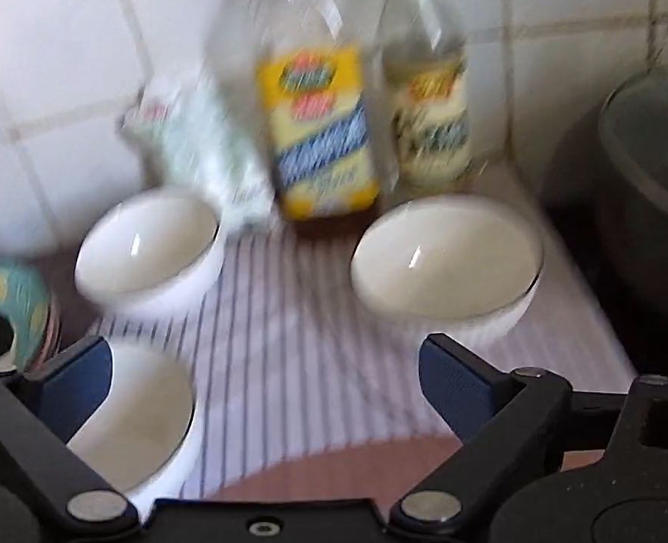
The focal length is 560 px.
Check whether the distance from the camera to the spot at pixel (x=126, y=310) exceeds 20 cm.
yep
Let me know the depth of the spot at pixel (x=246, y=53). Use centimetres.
42.8
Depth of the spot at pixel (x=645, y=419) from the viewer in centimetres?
7.7
